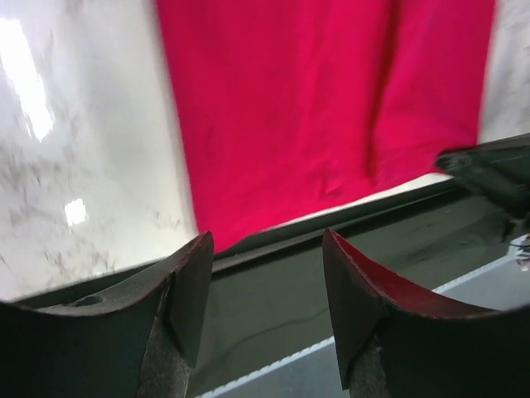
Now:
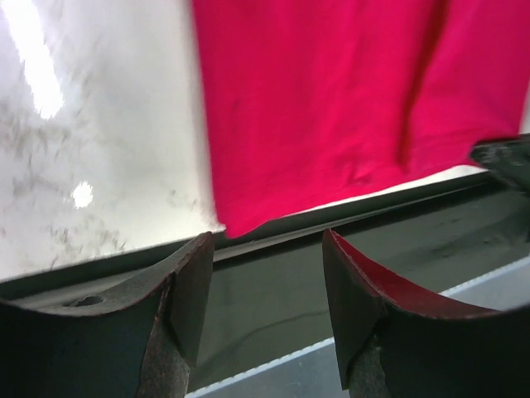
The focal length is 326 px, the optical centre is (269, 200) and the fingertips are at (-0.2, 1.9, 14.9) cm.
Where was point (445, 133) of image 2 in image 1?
[408, 147]
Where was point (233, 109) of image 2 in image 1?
[207, 136]
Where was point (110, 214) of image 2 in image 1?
[100, 237]
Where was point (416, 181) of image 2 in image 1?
[386, 191]
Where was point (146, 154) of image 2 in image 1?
[130, 182]
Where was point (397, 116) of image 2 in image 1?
[361, 134]
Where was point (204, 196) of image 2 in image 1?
[187, 217]
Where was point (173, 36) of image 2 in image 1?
[149, 77]
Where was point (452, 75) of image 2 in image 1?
[409, 95]
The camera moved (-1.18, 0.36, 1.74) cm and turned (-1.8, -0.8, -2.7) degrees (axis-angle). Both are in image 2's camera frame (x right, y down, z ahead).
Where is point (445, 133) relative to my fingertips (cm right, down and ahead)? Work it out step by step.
Same point in image 1: (408, 147)
Lens distortion: small
With the camera's turn undone = (408, 147) rotated by (1.8, 0.8, 2.7) degrees = (417, 143)
Parallax in x = 417 - 445 = -28 px
Pixels from centre = 417 - 269 = 148 px
Depth = (focal length * move right - pixels from centre * move ahead) / parallax = (326 * (-1.18) - 148 * 1.74) / (-28) = (-384.68 - 257.52) / (-28) = -642.2 / (-28) = 22.9 cm
Right of the camera = (x - centre x) * depth / focal length = (445 - 269) * 22.9 / 326 = 12.4 cm
Down from the camera = (y - centre y) * depth / focal length = (133 - 200) * 22.9 / 326 = -4.7 cm
Offset = (right, down, depth) - fingertips = (12.4, -4.7, 22.9) - (-0.2, 1.9, 14.9) = (12.6, -6.6, 8.0) cm
Between the fingers? no
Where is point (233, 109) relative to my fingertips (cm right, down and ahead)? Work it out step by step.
Same point in image 1: (207, 136)
Lens distortion: small
With the camera's turn undone = (207, 136) rotated by (1.8, 0.8, 2.7) degrees = (215, 123)
Parallax in x = 215 - 233 = -18 px
Pixels from centre = 215 - 269 = -54 px
Depth = (focal length * move right - pixels from centre * move ahead) / parallax = (326 * (-1.18) - (-54) * 1.74) / (-18) = (-384.68 - (-93.96)) / (-18) = -290.72 / (-18) = 16.2 cm
Right of the camera = (x - centre x) * depth / focal length = (233 - 269) * 16.2 / 326 = -1.8 cm
Down from the camera = (y - centre y) * depth / focal length = (109 - 200) * 16.2 / 326 = -4.5 cm
Offset = (right, down, depth) - fingertips = (-1.8, -4.5, 16.2) - (-0.2, 1.9, 14.9) = (-1.6, -6.4, 1.3) cm
Between the fingers? no
